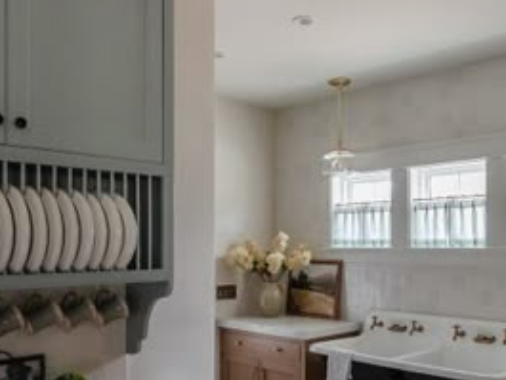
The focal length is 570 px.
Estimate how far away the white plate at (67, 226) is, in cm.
158.7
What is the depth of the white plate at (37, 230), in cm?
152.6
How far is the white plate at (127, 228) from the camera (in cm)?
171.8
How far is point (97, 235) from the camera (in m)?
1.656
